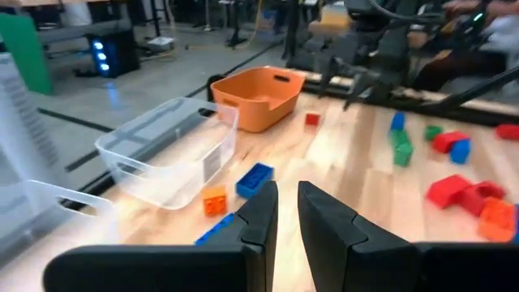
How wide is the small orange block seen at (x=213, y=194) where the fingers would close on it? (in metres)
Just about 0.029 m.
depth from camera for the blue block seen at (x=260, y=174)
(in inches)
It's about 16.3 in away.
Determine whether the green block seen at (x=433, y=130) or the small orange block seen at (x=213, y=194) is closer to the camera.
Going with the small orange block.
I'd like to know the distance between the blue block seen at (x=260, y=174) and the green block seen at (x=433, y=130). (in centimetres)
Roughly 41.0 cm in a straight line.
